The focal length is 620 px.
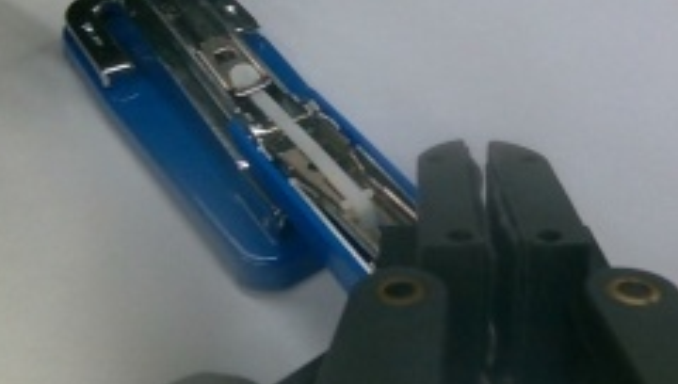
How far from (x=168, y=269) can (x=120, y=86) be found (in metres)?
0.064

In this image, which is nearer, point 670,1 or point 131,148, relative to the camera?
point 131,148

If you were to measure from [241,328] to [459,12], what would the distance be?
16.1 centimetres

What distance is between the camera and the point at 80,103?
20.8 cm

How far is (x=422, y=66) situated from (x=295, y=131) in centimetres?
8.8

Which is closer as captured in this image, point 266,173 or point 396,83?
point 266,173

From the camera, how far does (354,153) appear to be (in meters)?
0.149

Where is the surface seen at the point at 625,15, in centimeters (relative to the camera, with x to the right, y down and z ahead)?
(12.6, -7.8, 25.2)

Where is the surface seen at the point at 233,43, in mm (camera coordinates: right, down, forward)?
(-29, -42, 178)

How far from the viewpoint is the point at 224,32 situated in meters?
0.181

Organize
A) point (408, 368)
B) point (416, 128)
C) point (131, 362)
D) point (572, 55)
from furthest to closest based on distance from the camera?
point (572, 55) → point (416, 128) → point (131, 362) → point (408, 368)

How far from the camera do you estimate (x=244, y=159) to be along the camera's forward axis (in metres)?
0.162

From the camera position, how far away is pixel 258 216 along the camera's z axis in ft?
0.528

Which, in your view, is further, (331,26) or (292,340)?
(331,26)

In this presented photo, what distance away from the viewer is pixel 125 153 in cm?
19.3

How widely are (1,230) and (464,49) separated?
16.2 centimetres

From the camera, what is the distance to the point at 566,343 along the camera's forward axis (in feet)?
0.240

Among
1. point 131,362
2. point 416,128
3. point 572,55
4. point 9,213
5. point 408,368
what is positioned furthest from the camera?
point 572,55

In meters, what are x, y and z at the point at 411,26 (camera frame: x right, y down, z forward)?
(0.029, -0.067, 0.242)

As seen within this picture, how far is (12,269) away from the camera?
6.53 inches

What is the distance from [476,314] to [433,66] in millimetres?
162

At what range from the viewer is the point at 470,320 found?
3.03 inches

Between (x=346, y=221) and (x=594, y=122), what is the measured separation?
0.384 ft
